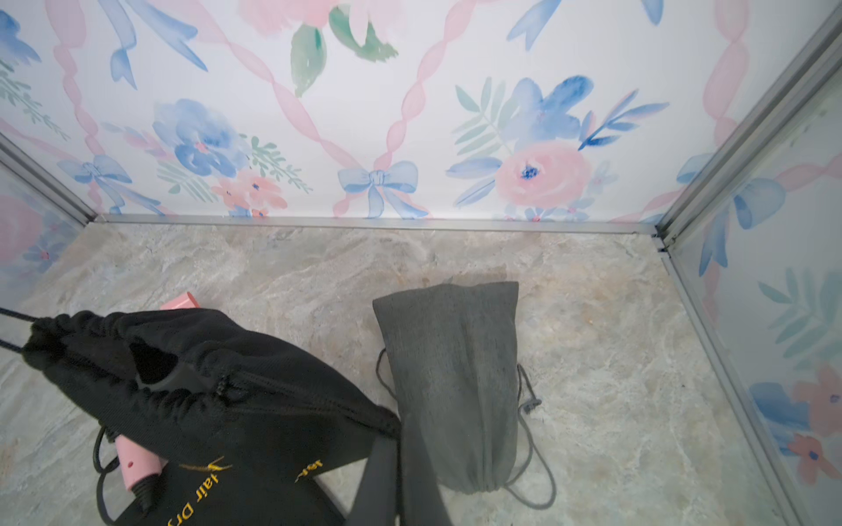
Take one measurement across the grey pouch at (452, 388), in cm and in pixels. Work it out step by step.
Physical size ≈ 14.8 cm
Edges: (394, 390), (518, 387)
Size in the image = sqrt((518 - 394)^2 + (390 - 387)^2) = 124 px
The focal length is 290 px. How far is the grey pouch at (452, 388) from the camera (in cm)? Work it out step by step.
Distance = focal length * physical size / size in the image = 290 * 14.8 / 124 = 34.6 cm
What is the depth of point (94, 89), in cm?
41.9
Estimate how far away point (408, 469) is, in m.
0.069
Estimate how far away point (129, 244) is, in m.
0.603
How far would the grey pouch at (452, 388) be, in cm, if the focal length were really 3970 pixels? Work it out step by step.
Distance = focal length * physical size / size in the image = 3970 * 14.8 / 124 = 473.8 cm
